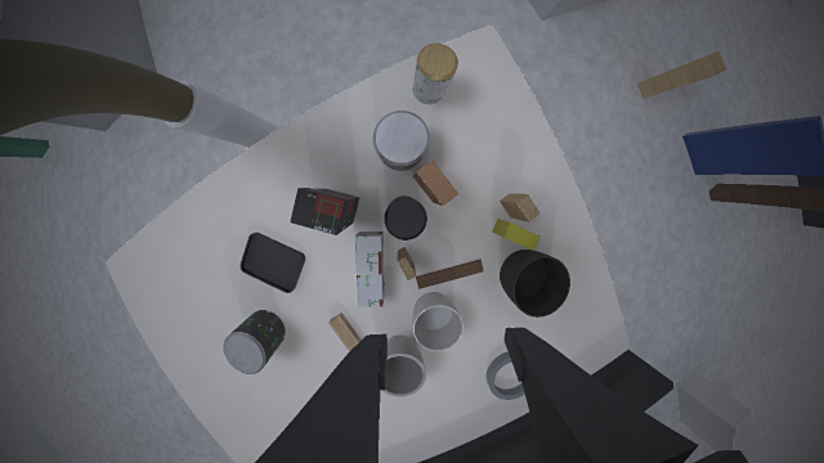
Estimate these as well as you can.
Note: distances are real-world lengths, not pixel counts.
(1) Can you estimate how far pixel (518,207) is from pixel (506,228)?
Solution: approx. 4 centimeters
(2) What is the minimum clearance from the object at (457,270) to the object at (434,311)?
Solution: approx. 1 centimeter
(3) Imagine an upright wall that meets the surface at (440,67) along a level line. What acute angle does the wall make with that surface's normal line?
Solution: approx. 0 deg
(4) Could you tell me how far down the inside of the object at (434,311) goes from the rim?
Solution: approx. 7 centimeters
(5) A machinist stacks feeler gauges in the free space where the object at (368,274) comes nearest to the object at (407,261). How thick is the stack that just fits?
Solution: approx. 2 centimeters
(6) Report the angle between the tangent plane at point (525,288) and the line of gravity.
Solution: approx. 89 deg
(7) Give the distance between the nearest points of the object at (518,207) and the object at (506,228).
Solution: approx. 1 centimeter
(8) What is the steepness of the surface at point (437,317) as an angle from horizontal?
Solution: approx. 0 deg
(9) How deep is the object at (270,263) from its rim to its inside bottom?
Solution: approx. 1 centimeter
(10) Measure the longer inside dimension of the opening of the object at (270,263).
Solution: approx. 10 centimeters
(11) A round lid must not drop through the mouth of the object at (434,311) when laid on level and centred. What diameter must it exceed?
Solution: approx. 7 centimeters
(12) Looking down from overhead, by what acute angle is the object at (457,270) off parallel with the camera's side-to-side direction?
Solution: approx. 15 deg
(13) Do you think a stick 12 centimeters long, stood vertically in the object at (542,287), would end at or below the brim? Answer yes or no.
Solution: no
